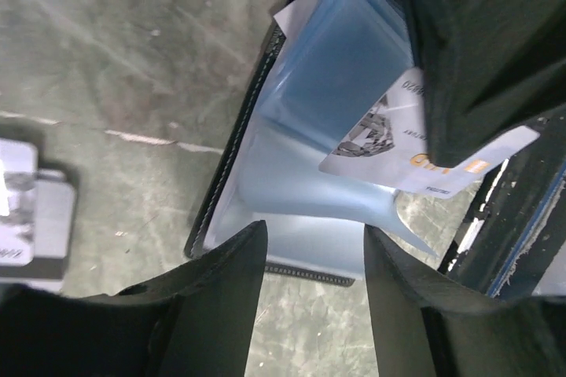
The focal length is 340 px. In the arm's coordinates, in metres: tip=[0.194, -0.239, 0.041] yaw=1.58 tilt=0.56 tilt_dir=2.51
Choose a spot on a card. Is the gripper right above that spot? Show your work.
Card: at (16, 153)
Spot straight below the gripper: (293, 195)
Offset right in the picture: about -0.106 m
Offset up in the picture: about 0.040 m
Picture right, in the arm's axes = (cos(yaw), sin(yaw)) = (cos(1.58), sin(1.58)) = (-0.009, 1.000)
Picture up, in the arm's axes = (-sin(yaw), cos(yaw)) = (-1.000, -0.009)
Move = offset right * picture right + offset up * picture up = -0.106 * (-0.009, 1.000) + 0.040 * (-1.000, -0.009) = (-0.039, -0.106) m
New position = tip + move = (0.194, -0.239) + (-0.039, -0.106) = (0.155, -0.345) m
Length of the move = sqrt((-0.039)^2 + (-0.106)^2) = 0.113 m
Lined up (within 0.02 m)? 0.113 >= 0.02, so no
